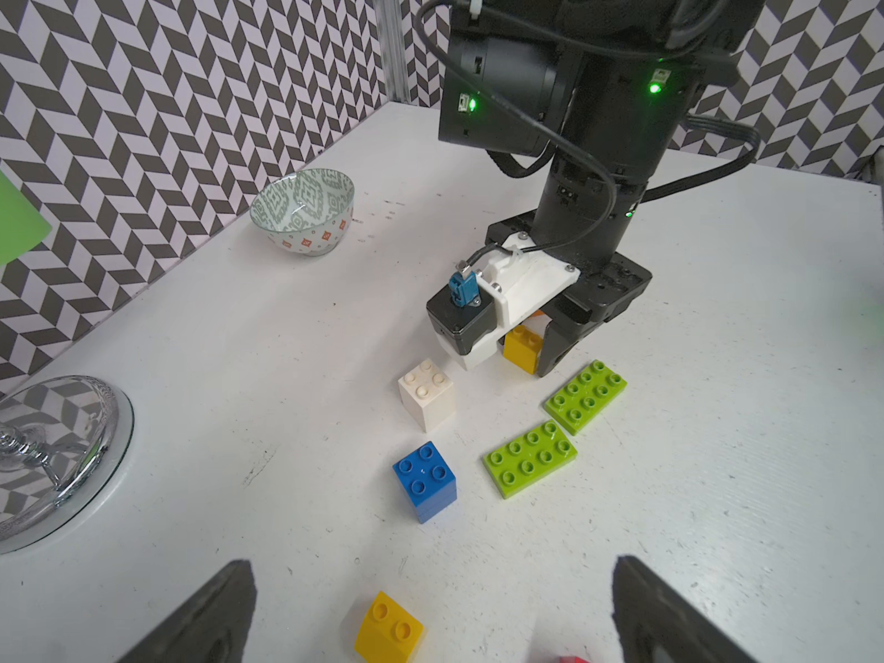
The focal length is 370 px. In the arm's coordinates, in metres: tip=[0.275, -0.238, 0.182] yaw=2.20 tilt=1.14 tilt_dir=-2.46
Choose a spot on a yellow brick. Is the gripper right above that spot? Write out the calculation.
Yellow brick: pixel (390, 631)
Where the gripper would land: (443, 623)
Offset right in the image: about -0.029 m
Offset up in the image: about -0.005 m
Image right, in the arm's axes = (cos(yaw), sin(yaw)) = (cos(2.20), sin(2.20)) = (-0.589, 0.808)
Image up, in the arm's axes = (-sin(yaw), cos(yaw)) = (-0.808, -0.589)
Move = offset right * image right + offset up * image up = -0.029 * (-0.589, 0.808) + (-0.005) * (-0.808, -0.589) = (0.021, -0.020) m
Target = tip + move = (0.275, -0.238) + (0.021, -0.020) = (0.296, -0.258) m
Length of the move = sqrt(0.021^2 + (-0.020)^2) = 0.029 m
Lined up (within 0.02 m)? 0.029 >= 0.02, so no
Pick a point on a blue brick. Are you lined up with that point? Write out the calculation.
Blue brick: pixel (423, 473)
Where the gripper would land: (443, 623)
Offset right in the image: about -0.006 m
Offset up in the image: about 0.074 m
Image right, in the arm's axes = (cos(yaw), sin(yaw)) = (cos(2.20), sin(2.20)) = (-0.589, 0.808)
Image up, in the arm's axes = (-sin(yaw), cos(yaw)) = (-0.808, -0.589)
Move = offset right * image right + offset up * image up = -0.006 * (-0.589, 0.808) + 0.074 * (-0.808, -0.589) = (-0.056, -0.048) m
Target = tip + move = (0.275, -0.238) + (-0.056, -0.048) = (0.219, -0.286) m
Length of the move = sqrt((-0.056)^2 + (-0.048)^2) = 0.074 m
Lined up (within 0.02 m)? 0.074 >= 0.02, so no
